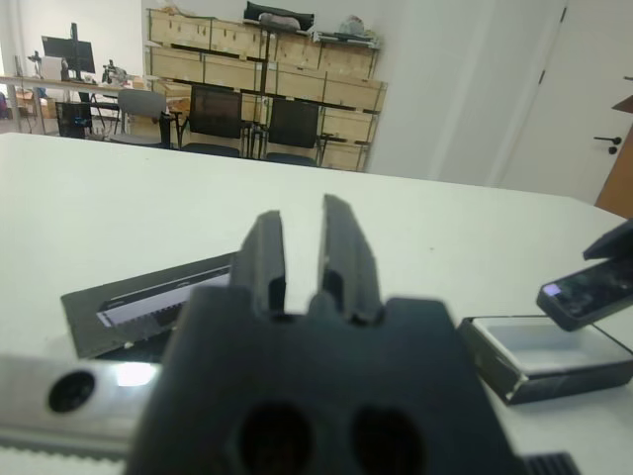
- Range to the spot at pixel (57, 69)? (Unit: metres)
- Approx. 2.665 metres
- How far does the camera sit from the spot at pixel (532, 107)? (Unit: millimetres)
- Approx. 2236 millimetres
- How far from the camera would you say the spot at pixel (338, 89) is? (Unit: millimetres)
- Approx. 2399 millimetres
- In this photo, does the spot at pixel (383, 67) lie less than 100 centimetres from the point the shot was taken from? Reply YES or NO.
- NO
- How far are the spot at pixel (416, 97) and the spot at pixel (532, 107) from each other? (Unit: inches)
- Approx. 34.4 inches
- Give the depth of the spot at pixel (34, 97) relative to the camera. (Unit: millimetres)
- Approx. 2985 millimetres
